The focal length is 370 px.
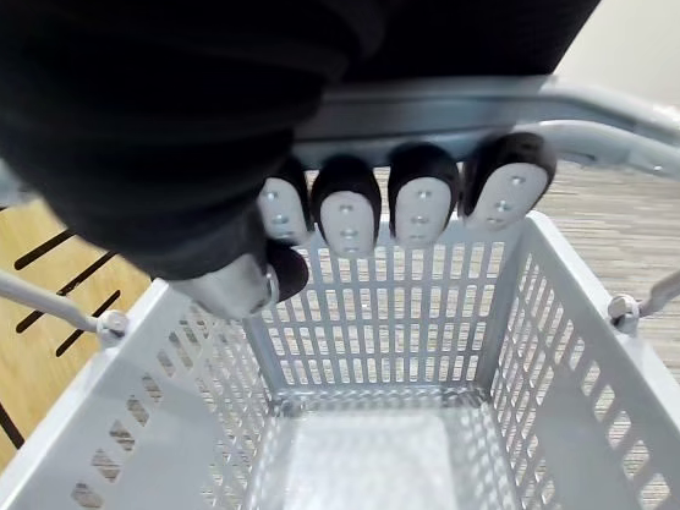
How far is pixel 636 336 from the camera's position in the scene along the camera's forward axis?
0.157m

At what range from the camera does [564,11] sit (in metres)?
0.060

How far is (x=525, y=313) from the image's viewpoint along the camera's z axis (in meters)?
0.273

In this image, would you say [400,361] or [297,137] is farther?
[400,361]

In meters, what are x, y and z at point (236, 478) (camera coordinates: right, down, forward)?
(-0.082, 0.178, 0.296)

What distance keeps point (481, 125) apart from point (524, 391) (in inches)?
10.35

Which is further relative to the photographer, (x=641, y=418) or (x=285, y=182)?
(x=641, y=418)

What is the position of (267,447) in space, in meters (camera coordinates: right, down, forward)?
(-0.069, 0.182, 0.353)

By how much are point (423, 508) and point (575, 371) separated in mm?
189

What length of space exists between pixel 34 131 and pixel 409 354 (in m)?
0.349

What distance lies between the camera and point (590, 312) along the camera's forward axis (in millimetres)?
181

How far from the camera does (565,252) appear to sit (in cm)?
21.9

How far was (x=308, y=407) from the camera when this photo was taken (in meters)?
0.384

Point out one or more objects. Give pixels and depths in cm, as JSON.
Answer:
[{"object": "grey perforated plastic basket", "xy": [372, 314], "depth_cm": 33.3}]

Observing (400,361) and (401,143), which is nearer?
(401,143)

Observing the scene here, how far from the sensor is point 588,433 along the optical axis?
0.180 meters

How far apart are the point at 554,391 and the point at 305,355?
223 mm

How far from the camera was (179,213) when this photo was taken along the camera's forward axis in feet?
0.205
